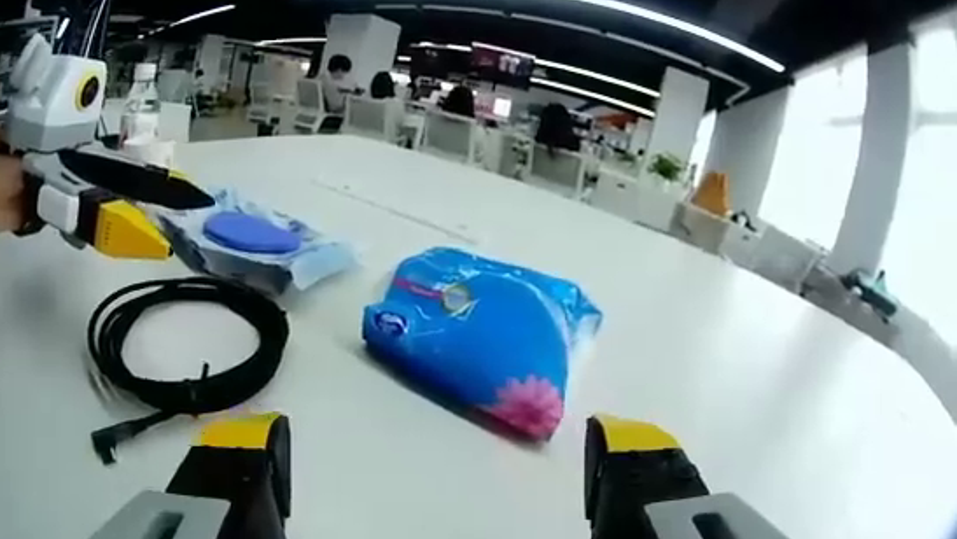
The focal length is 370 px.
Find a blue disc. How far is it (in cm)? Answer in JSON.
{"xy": [240, 231], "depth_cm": 31.6}
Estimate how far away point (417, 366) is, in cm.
21.1
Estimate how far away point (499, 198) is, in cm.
77.6
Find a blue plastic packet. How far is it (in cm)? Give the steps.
Location: (480, 329)
Opposite edges: (447, 397), (508, 265)
Apparent size = sqrt((508 - 447)^2 + (397 - 265)^2) = 145 px
Real size ≈ 8.5 cm
Depth = focal length * real size / apparent size = 370 * 8.5 / 145 = 21.7 cm
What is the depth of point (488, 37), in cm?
486.2
